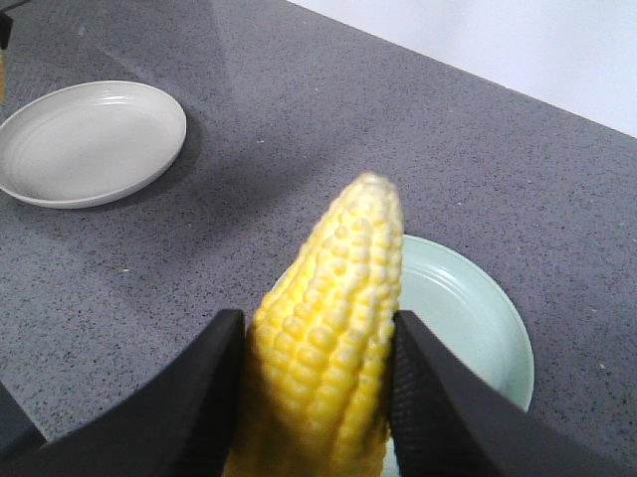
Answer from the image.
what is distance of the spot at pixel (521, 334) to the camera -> The camera is 354mm from the spot at pixel (521, 334).
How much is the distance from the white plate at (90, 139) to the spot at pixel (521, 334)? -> Roughly 457mm.
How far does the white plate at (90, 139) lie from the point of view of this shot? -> About 531mm.
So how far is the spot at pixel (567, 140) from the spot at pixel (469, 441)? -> 544mm or so.
